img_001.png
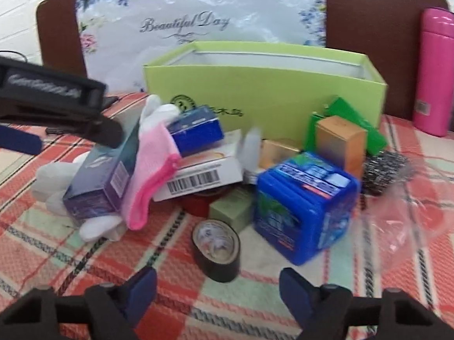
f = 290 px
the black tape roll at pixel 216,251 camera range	0.18 m
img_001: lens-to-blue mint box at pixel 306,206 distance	0.17 m
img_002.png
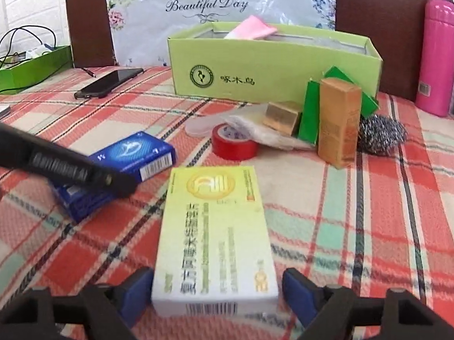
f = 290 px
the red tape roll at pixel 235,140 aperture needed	0.03 m
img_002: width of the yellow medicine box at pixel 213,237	0.07 m
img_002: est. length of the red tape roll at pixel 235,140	0.04 m
